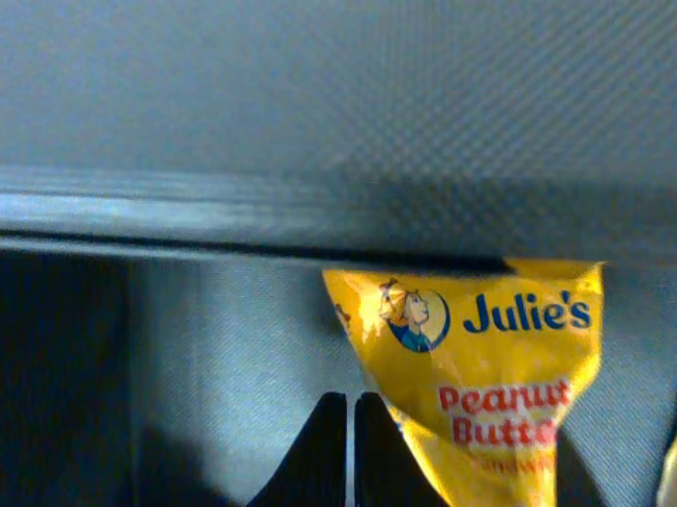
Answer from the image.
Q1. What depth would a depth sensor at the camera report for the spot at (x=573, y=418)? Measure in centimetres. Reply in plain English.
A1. The camera is 11 centimetres from the spot at (x=573, y=418).

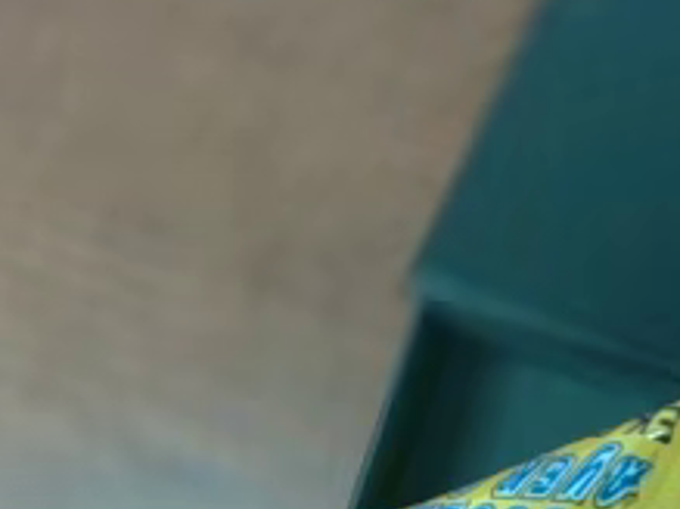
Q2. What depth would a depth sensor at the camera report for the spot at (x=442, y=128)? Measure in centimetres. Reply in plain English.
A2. The camera is 35 centimetres from the spot at (x=442, y=128).

